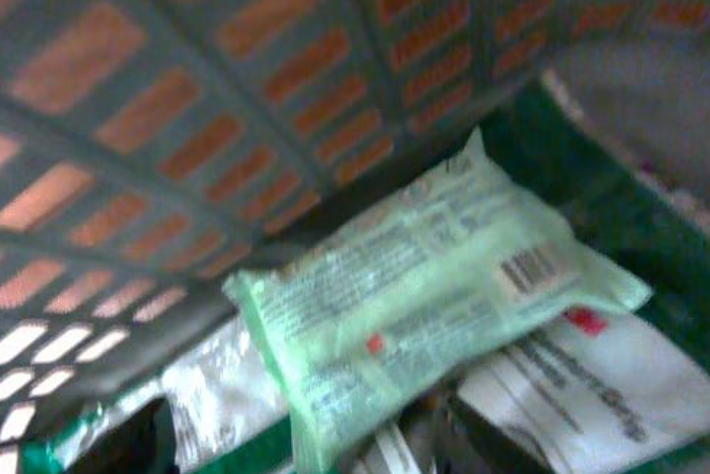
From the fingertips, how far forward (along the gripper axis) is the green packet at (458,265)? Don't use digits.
Seven centimetres
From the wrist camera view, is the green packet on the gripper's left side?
No
